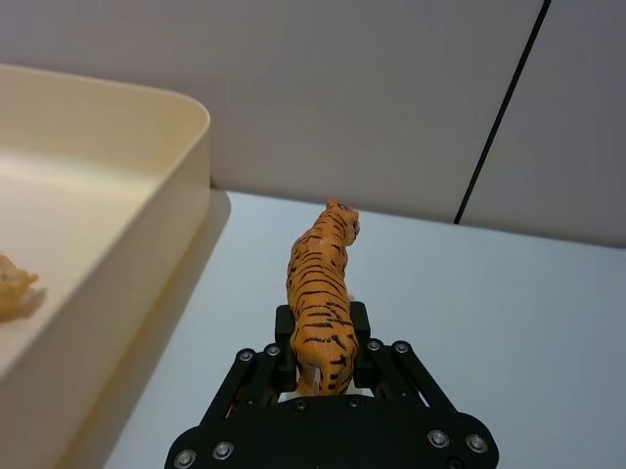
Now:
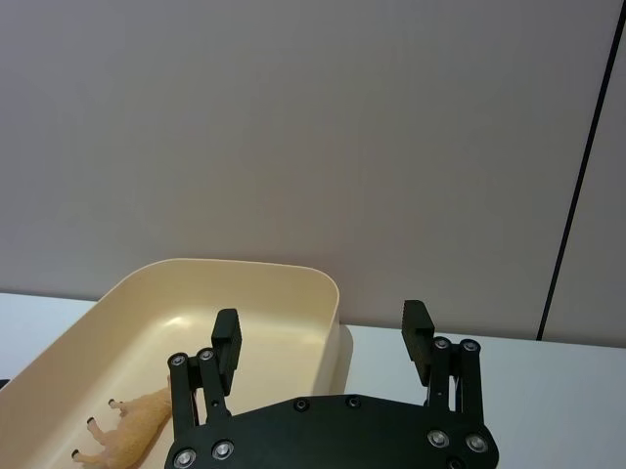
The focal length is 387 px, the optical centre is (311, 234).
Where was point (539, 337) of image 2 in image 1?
[457, 220]
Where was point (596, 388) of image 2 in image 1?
[512, 276]
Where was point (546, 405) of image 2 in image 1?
[458, 292]
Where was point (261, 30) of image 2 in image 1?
out of view
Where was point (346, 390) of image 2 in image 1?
[210, 265]
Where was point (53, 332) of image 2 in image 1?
out of view
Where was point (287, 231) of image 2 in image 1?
[140, 28]
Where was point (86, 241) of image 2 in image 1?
out of view
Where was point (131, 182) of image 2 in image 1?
out of view
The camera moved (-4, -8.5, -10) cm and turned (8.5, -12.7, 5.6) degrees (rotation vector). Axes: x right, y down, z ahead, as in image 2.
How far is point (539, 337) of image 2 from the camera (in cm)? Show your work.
Same point in image 1: (457, 220)
Lens distortion: small
Corrected for the turn = (457, 220) rotated by (-8.5, 12.7, -5.6) degrees = (567, 259)
Parallax in y = 259 - 337 = -78 px
Pixels from centre = 259 - 234 = 25 px
Depth = (focal length × move down - pixels from centre × move ahead) / parallax = (387 × (-8.5) - 25 × (-10)) / (-78) = (-3289.5 - (-250)) / (-78) = -3039.5 / (-78) = 39.0 cm
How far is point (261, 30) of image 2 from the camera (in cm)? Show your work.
Same point in image 1: out of view, so can't triangulate
Depth by eye ≈ 29.1 cm
